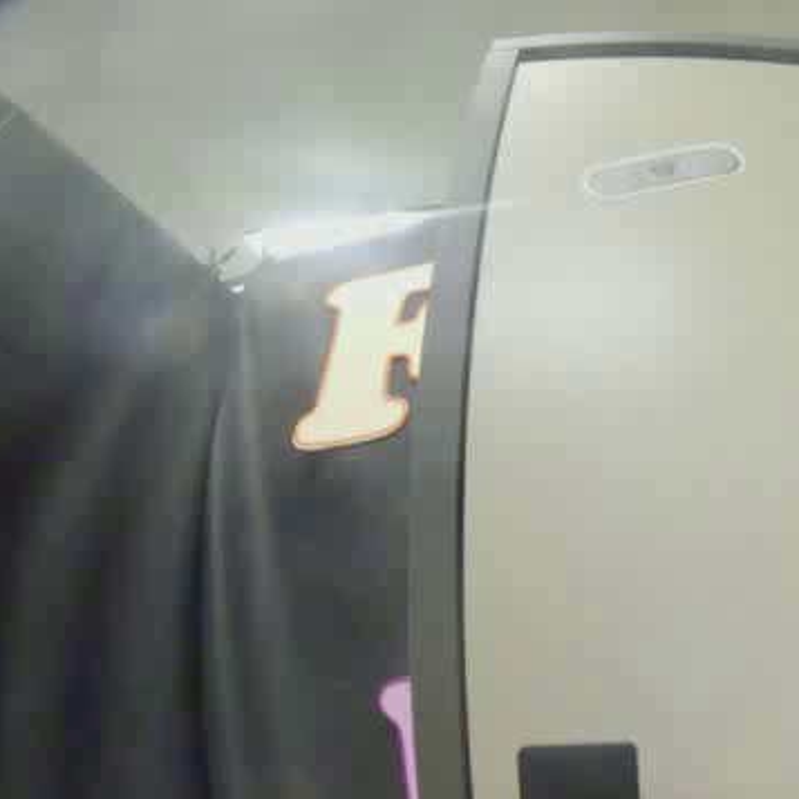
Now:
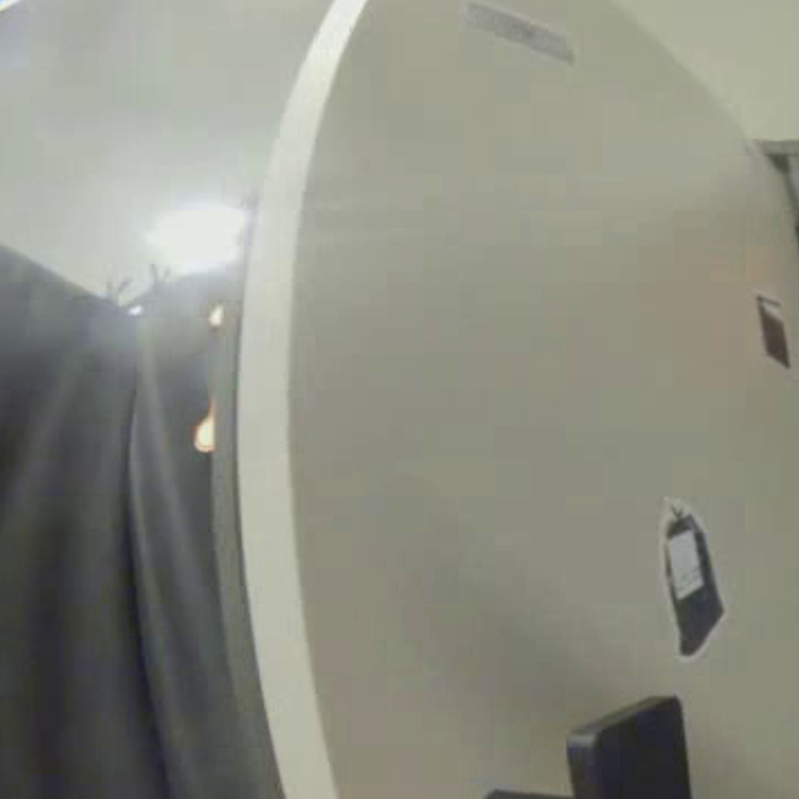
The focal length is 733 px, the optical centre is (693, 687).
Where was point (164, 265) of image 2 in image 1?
[272, 242]
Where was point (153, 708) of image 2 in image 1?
[210, 752]
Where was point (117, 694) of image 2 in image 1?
[167, 731]
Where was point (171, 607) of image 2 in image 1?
[246, 633]
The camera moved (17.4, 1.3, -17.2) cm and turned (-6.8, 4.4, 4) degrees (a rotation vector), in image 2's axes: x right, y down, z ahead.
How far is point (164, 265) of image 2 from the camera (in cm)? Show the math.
Match in image 1: (272, 242)
Lens distortion: too large to triangulate
Estimated depth ≈ 87.9 cm
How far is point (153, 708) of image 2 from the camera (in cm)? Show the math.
Match in image 1: (210, 752)
Lens distortion: too large to triangulate
Estimated depth ≈ 95.5 cm
